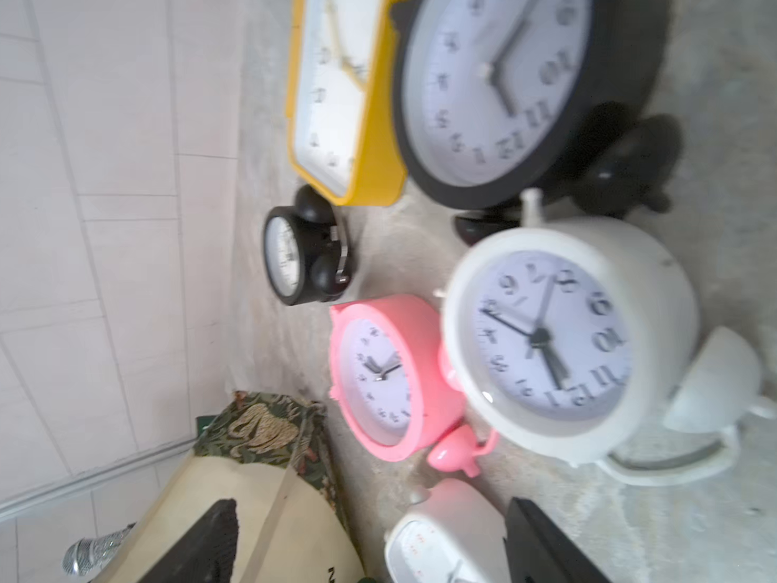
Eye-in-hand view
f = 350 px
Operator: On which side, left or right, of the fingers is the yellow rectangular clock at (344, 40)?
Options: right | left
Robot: left
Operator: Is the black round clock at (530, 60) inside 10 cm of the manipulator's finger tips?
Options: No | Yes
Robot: No
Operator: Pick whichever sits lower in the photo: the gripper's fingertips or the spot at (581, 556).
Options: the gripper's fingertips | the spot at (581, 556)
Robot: the spot at (581, 556)
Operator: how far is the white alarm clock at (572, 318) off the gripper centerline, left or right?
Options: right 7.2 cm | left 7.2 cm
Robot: right 7.2 cm
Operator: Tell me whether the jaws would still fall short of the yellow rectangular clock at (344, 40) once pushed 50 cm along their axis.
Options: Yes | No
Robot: No
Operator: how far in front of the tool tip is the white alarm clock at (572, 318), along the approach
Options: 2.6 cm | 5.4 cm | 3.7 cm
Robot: 5.4 cm
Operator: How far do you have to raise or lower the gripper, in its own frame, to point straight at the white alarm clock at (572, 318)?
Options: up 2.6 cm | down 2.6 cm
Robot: up 2.6 cm
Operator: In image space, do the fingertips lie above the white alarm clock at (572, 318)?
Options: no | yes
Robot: no
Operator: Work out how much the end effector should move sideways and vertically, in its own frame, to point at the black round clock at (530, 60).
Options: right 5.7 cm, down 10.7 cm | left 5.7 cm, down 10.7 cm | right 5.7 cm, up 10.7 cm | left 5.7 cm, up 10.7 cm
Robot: right 5.7 cm, up 10.7 cm
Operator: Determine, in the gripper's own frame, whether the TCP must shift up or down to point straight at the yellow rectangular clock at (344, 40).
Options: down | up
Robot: up
